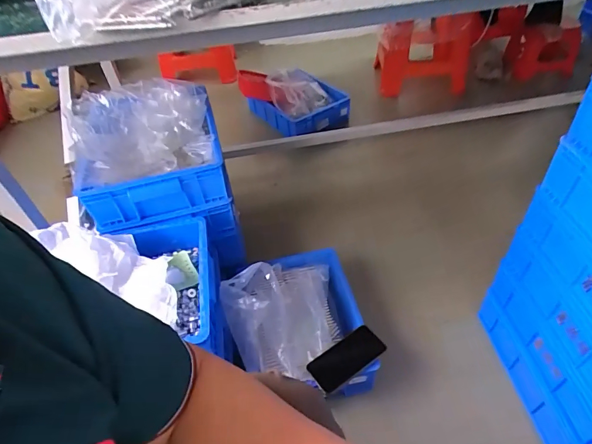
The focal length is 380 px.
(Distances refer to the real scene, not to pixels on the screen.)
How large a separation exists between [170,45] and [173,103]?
1.298 ft

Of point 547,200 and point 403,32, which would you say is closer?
point 547,200

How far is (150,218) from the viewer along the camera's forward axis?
0.805m

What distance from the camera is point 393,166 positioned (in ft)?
4.484

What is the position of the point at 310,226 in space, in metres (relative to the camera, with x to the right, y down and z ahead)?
(0.055, 0.017, 1.450)

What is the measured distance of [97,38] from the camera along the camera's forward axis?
16.35 inches

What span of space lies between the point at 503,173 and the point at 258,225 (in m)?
0.973

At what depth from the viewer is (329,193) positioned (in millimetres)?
1371

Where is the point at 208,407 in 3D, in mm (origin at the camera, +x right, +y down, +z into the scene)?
(-79, 168, 342)

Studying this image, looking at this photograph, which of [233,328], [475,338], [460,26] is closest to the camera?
[233,328]

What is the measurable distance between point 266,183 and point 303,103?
371 millimetres

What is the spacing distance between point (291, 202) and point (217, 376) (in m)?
1.062

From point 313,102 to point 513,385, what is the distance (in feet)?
3.760

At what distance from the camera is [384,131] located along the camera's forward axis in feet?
4.296

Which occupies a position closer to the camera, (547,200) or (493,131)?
(547,200)

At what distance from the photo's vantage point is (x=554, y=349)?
70.5 centimetres

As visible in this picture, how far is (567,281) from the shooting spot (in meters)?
0.644

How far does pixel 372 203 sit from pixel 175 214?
82.3cm

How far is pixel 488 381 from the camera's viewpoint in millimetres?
861

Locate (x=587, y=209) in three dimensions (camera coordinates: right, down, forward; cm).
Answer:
(45.8, -1.9, 59.2)

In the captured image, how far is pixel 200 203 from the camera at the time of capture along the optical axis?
0.818 meters

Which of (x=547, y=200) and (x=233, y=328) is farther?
(x=233, y=328)

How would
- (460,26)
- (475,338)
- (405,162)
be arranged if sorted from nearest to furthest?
1. (475,338)
2. (405,162)
3. (460,26)
